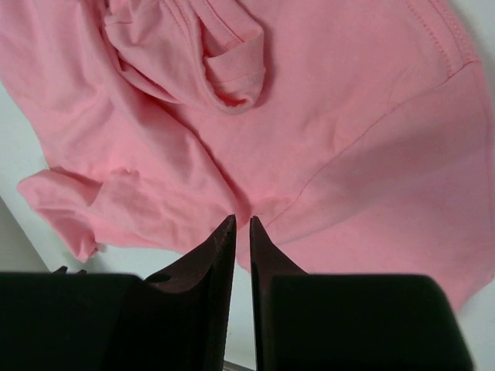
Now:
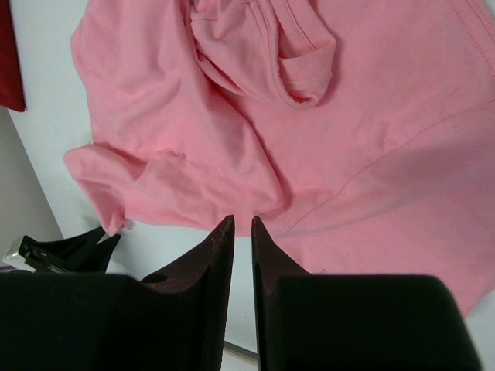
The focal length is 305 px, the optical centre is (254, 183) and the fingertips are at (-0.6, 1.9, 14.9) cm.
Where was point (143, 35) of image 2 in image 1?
[59, 48]
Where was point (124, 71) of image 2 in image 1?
[52, 89]
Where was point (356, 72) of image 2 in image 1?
[291, 63]
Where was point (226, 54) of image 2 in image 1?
[148, 60]
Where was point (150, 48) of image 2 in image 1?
[70, 62]
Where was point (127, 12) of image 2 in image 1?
[37, 24]
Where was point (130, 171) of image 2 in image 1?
[84, 196]
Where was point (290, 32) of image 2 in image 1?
[211, 25]
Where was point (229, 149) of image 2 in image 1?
[174, 164]
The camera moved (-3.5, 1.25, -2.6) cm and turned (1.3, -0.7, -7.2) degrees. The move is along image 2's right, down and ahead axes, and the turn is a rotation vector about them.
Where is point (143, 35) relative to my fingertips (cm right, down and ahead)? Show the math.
In image 1: (59, 48)
Lens distortion: small
With the camera's turn undone = (59, 48) rotated by (-1.3, 0.7, 7.2) degrees = (84, 35)
Shift in x = 84 - 143 = -59 px
Pixels from centre = 84 - 254 = -170 px
Depth = (focal length × move right - pixels from centre × move ahead) / shift = (305 × (-3.5) - (-170) × (-2.6)) / (-59) = (-1067.5 - 442) / (-59) = -1509.5 / (-59) = 25.6 cm
Right of the camera ≈ -9.4 cm
Down from the camera ≈ -12.6 cm
Offset = (right, down, depth) - fingertips = (-9.4, -12.6, 25.6) - (-0.6, 1.9, 14.9) = (-8.8, -14.5, 10.7) cm
Would closing now pinch that exact spot? no
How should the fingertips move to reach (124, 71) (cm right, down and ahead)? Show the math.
In image 1: (52, 89)
Lens distortion: small
With the camera's turn undone = (52, 89) rotated by (-1.3, 0.7, 7.2) degrees = (71, 73)
Shift in x = 71 - 124 = -53 px
Pixels from centre = 71 - 254 = -183 px
Depth = (focal length × move right - pixels from centre × move ahead) / shift = (305 × (-3.5) - (-183) × (-2.6)) / (-53) = (-1067.5 - 475.8) / (-53) = -1543.3 / (-53) = 29.1 cm
Right of the camera ≈ -12.6 cm
Down from the camera ≈ -10.8 cm
Offset = (right, down, depth) - fingertips = (-12.6, -10.8, 29.1) - (-0.6, 1.9, 14.9) = (-12.0, -12.7, 14.2) cm
Would closing now pinch that exact spot? no
